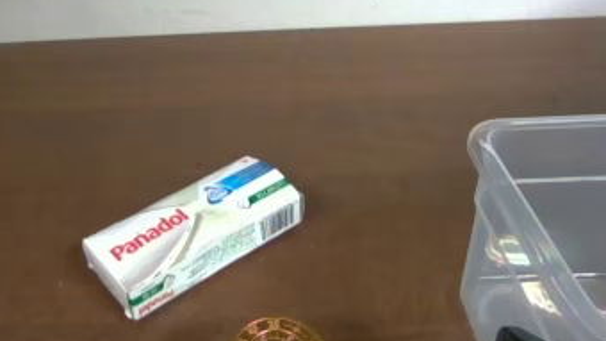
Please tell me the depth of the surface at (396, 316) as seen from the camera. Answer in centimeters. 31.5
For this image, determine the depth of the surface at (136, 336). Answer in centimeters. 29.3
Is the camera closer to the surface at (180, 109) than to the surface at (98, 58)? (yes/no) yes
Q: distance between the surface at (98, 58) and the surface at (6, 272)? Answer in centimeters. 29.4
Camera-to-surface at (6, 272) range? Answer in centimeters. 32.3
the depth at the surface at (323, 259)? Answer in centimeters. 34.6
